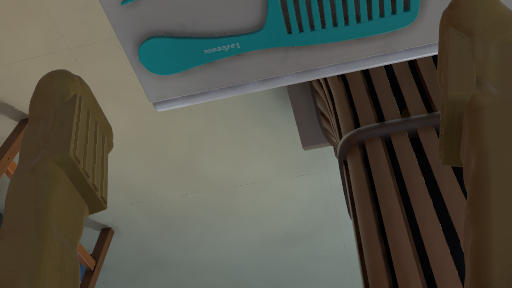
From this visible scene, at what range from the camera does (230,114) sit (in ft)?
4.33

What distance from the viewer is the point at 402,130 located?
2.130ft

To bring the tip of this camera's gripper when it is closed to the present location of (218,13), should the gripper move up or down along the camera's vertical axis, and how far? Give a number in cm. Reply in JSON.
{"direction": "up", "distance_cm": 7.5}

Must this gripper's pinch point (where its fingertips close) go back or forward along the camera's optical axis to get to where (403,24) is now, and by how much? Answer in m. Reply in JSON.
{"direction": "forward", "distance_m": 0.190}

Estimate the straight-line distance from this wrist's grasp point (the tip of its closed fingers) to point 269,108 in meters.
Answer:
1.17

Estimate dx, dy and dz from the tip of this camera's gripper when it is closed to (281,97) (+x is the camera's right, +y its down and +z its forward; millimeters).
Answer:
(72, -112, 1140)

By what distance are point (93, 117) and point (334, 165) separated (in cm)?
133.5

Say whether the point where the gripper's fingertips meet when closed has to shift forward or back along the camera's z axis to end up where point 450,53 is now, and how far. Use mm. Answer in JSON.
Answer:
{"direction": "back", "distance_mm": 33}

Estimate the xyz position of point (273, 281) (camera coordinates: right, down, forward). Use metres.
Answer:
(0.073, 0.573, 1.858)

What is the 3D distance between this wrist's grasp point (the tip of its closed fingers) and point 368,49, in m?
0.23

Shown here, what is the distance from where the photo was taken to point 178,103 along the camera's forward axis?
0.38m

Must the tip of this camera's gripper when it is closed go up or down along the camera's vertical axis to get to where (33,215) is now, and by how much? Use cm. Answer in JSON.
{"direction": "down", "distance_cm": 3.6}

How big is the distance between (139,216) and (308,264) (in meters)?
0.68

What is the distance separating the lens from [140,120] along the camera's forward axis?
134.7cm

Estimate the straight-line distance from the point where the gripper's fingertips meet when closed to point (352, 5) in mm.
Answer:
210

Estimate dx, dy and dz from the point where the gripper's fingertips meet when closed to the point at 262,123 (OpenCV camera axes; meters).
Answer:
(0.019, -0.040, 1.202)

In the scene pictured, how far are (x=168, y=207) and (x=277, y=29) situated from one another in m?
1.34

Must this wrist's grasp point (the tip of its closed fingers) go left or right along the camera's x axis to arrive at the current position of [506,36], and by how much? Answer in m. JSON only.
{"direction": "right", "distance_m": 0.057}

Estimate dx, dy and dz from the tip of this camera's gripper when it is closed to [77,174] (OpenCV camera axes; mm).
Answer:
(-45, 29, -24)

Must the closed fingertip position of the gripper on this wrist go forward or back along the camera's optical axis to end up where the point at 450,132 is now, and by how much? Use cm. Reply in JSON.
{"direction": "back", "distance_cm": 3.6}
